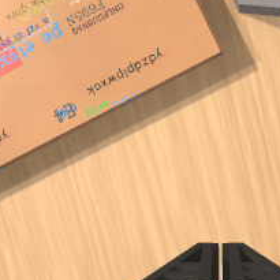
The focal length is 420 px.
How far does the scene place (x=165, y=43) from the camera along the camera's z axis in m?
0.175

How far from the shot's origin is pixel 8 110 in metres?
0.193

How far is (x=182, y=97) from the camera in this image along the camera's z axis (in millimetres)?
190

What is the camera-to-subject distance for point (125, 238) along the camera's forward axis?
20.2 centimetres

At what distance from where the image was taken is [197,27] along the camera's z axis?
0.172 m

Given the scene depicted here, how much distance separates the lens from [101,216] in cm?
20.4

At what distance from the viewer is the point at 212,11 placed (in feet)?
0.604

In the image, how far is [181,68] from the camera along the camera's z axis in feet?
0.574

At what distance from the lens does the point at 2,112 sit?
0.634 ft
